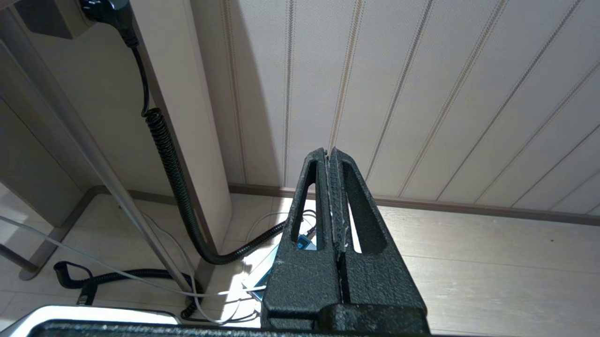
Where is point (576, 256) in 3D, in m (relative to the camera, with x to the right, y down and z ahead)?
(0.837, 0.259, 0.882)

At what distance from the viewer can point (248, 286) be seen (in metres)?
0.832

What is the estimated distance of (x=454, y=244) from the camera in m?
0.903

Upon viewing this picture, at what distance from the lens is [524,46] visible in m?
0.525

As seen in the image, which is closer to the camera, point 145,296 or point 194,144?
point 194,144

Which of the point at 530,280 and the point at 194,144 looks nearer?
the point at 194,144

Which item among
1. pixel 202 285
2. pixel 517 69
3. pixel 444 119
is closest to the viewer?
pixel 517 69

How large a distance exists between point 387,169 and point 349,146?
0.137m

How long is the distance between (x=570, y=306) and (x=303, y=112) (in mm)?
896

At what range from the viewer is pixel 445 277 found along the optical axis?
0.845 m

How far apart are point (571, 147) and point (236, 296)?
90.5cm

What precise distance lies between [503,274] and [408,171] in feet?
1.340

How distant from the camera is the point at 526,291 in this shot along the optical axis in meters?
0.820

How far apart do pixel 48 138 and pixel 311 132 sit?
0.728 m

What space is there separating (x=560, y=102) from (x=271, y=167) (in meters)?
0.718

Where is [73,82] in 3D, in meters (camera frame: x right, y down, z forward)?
(-0.510, -0.201, 0.673)

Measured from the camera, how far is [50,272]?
837 mm

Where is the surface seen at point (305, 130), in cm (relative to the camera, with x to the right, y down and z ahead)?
(1.7, -10.7, 79.3)

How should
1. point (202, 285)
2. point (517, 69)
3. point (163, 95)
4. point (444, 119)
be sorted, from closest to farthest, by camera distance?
point (163, 95)
point (517, 69)
point (444, 119)
point (202, 285)

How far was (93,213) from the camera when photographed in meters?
0.960

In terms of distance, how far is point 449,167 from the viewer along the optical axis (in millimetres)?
801

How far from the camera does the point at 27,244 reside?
875mm

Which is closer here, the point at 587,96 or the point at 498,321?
the point at 587,96
